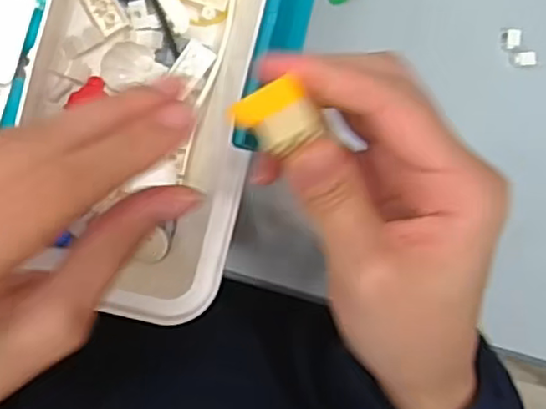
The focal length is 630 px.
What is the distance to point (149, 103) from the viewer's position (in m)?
0.180

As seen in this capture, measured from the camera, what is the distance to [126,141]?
170mm

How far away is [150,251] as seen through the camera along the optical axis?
345 millimetres

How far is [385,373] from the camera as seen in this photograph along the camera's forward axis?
0.800ft

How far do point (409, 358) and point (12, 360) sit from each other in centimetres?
13.2

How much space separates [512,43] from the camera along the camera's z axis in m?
0.410

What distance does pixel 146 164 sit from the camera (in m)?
0.173

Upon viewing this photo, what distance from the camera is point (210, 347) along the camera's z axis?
1.030 ft

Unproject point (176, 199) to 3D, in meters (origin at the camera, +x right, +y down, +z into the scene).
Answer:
(-0.032, -0.002, 0.201)

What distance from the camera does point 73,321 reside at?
0.188m

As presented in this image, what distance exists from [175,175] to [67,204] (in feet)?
0.603

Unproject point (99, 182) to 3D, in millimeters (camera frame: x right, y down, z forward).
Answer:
(-47, -6, 164)

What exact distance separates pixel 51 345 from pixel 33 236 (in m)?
0.045

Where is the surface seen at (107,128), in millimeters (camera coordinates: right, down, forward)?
(-47, -21, 171)

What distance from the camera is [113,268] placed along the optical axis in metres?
0.195

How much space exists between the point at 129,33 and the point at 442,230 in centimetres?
20.4
